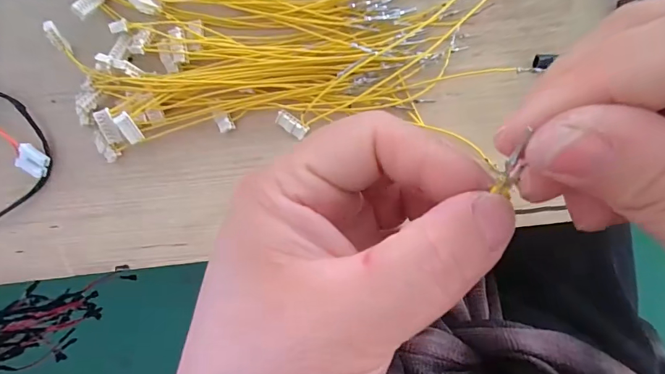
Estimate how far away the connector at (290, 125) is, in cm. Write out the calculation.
Edges: (277, 114), (306, 135)
Physical size ~ 2.1 cm
Size in the image = sqrt((306 - 277)**2 + (135 - 114)**2) = 36 px
Focal length ~ 400 px
Depth = focal length * physical size / size in the image = 400 * 2.1 / 36 = 23.3 cm
